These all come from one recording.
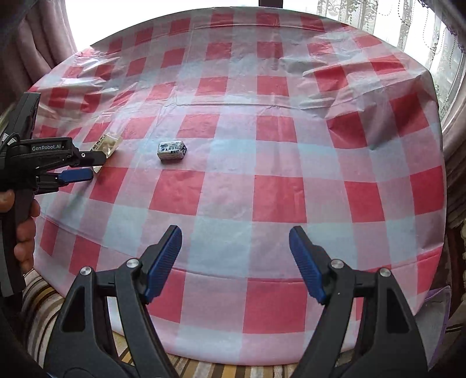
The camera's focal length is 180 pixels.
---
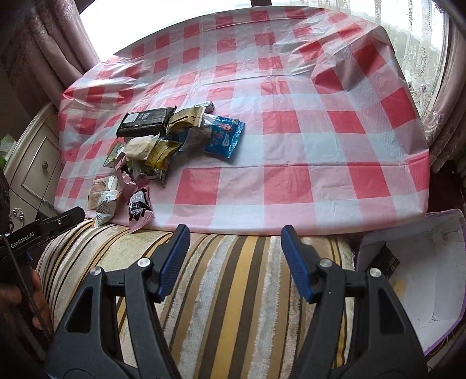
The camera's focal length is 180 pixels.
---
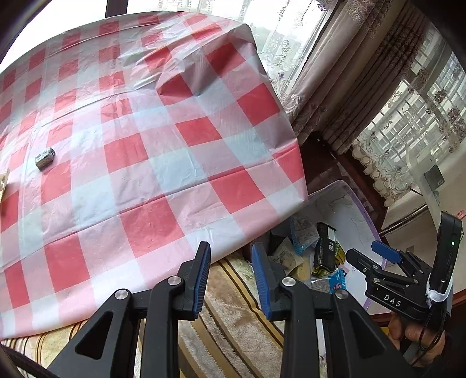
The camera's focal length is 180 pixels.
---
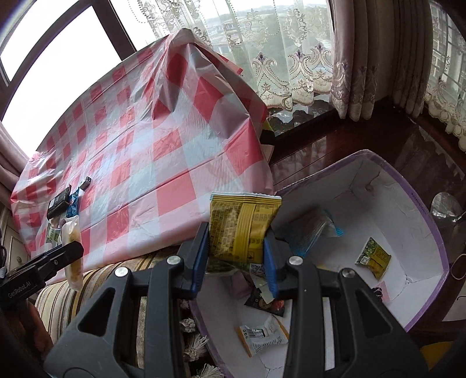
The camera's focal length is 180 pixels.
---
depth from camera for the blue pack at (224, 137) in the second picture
Maybe 238 millimeters.

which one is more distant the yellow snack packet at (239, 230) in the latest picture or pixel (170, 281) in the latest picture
Looks like the yellow snack packet at (239, 230) in the latest picture.

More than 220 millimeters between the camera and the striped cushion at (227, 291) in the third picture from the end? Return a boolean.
False

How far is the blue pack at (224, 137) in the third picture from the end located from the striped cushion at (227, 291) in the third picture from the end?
Close to 188 millimeters.

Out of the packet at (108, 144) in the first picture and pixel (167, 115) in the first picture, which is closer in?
It's the packet at (108, 144) in the first picture.

